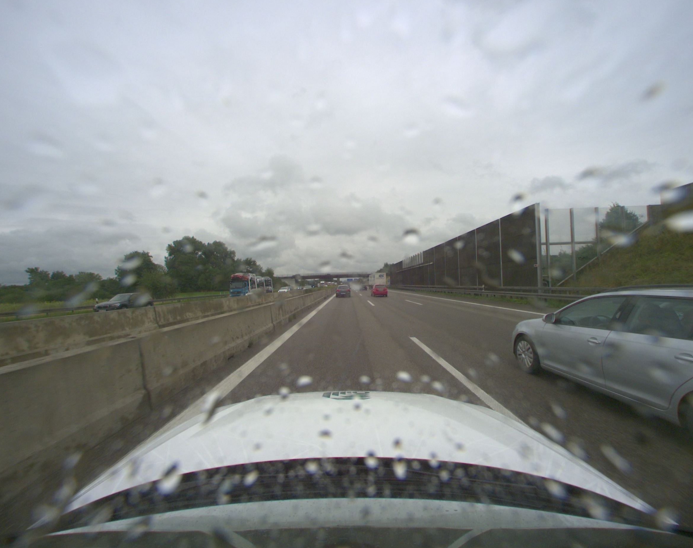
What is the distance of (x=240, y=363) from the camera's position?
5539 millimetres

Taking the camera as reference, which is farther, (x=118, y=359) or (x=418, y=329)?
(x=418, y=329)

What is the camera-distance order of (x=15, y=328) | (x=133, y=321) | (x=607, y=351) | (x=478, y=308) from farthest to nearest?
(x=478, y=308)
(x=133, y=321)
(x=15, y=328)
(x=607, y=351)

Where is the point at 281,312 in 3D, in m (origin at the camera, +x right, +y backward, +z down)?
(-2.49, -11.00, 1.45)

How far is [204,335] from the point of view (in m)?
5.01

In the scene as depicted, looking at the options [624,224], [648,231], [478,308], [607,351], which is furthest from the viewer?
[624,224]

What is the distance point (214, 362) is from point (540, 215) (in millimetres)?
23864

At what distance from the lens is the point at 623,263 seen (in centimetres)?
2036

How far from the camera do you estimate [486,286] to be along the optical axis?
27.1m

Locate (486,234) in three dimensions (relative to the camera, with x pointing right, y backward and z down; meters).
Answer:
(13.97, -29.13, -3.86)

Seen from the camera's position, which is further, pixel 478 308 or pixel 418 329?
pixel 478 308

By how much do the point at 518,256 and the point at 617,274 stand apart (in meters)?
6.29

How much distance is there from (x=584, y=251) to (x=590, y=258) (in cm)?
441

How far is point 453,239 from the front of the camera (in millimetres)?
38296

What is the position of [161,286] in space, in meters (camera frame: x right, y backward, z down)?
(-46.59, -71.89, 3.27)

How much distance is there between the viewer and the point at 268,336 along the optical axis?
8296mm

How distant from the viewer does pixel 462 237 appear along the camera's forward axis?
1384 inches

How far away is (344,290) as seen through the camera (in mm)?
31979

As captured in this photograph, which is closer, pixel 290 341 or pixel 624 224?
pixel 290 341

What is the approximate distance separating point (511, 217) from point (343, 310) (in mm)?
17595

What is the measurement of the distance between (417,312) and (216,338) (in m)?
11.1

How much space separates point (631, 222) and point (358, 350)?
35.9 meters

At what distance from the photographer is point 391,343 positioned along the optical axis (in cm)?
730
